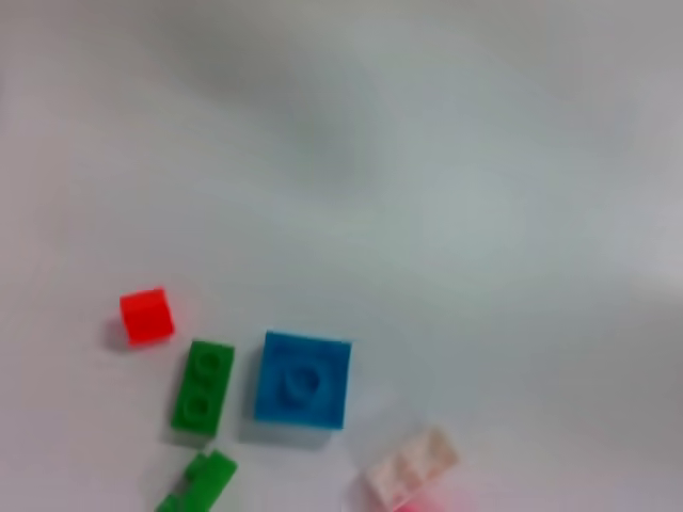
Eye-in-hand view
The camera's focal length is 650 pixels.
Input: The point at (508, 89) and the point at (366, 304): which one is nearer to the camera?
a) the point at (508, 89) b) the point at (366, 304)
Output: b)
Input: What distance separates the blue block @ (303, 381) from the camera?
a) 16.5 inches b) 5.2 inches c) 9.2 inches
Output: c)
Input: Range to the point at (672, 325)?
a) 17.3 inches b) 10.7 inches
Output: b)
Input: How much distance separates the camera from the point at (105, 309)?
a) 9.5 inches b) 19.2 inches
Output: a)
